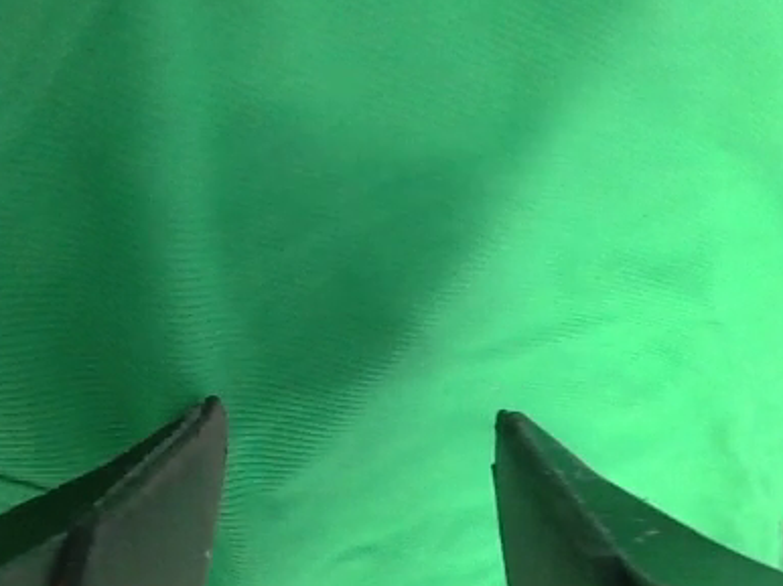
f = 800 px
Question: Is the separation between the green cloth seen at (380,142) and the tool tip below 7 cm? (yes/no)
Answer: yes

